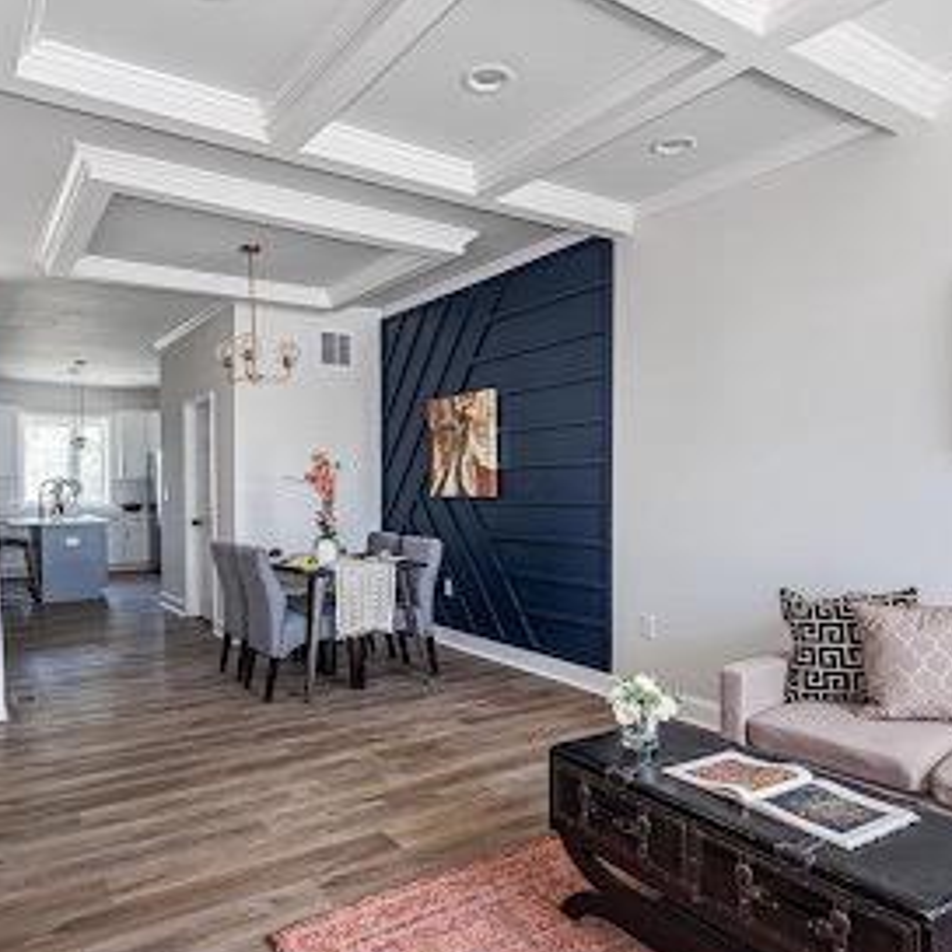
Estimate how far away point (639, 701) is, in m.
2.170
